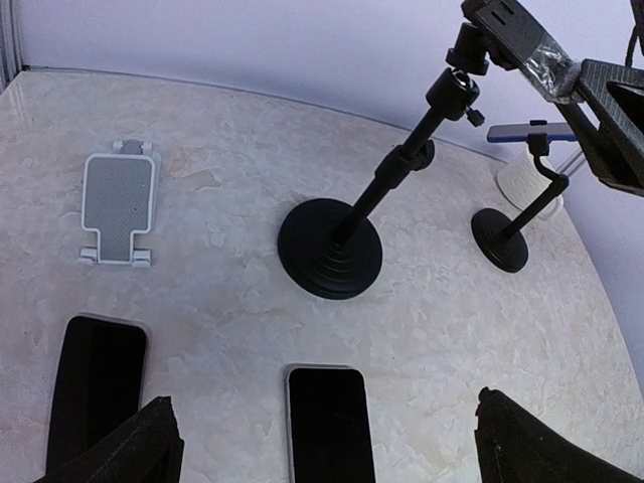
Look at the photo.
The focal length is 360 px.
- how should u move the fingers to reach the white folding stand located at [119, 196] (side, height, depth)
Reply in plain English.
- That's 0.176 m to the left, 0.003 m up and 0.200 m forward.
